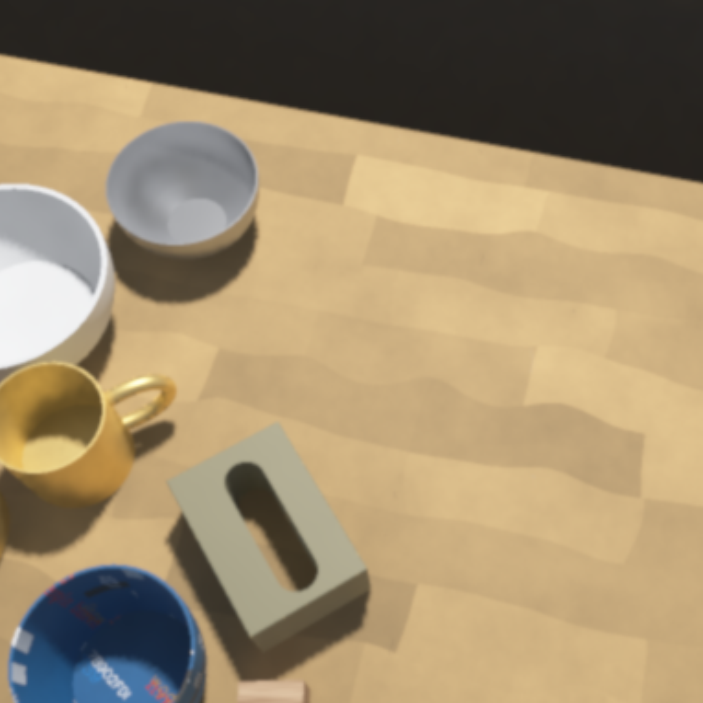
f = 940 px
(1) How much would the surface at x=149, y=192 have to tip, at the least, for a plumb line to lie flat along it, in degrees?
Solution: 45
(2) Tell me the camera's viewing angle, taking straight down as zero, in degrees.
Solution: 28
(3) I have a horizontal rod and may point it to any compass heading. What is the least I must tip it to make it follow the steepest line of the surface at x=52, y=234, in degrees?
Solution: 63
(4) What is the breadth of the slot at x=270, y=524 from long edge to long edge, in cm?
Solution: 2.5
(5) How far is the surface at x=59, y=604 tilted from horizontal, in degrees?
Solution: 86
